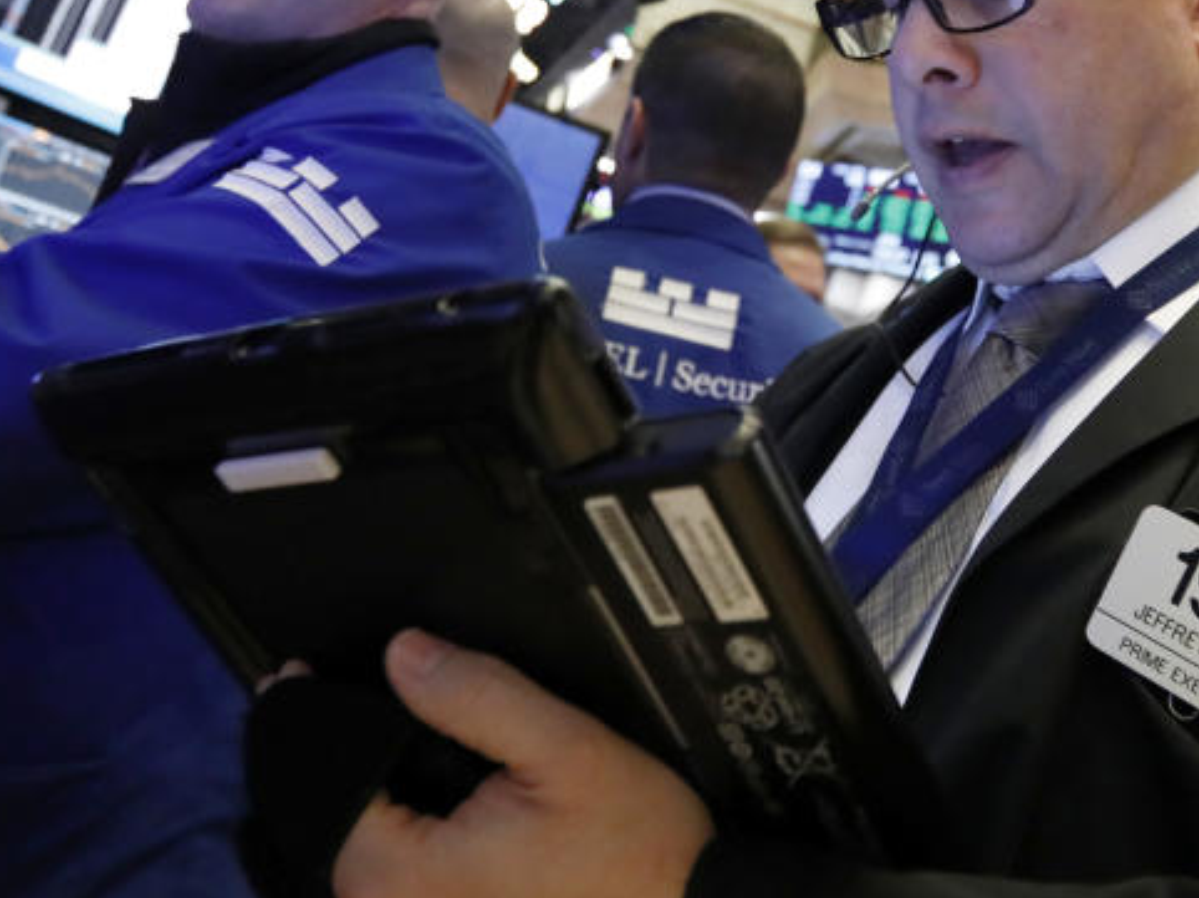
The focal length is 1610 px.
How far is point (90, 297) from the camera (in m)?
0.72
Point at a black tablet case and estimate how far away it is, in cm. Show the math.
Pixel: (508, 541)
Edge pixels: (60, 369), (934, 787)
Size in pixels = √((934 - 60)² + (787 - 369)²) = 969 px
Physical size ≈ 26.5 cm
Distance from the camera = focal length · physical size / size in pixels = 1610 · 26.5 / 969 = 44.0 cm
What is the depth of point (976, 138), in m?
0.75
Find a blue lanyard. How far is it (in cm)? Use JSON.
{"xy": [1026, 396], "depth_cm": 64.7}
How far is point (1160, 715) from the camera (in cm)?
52.8
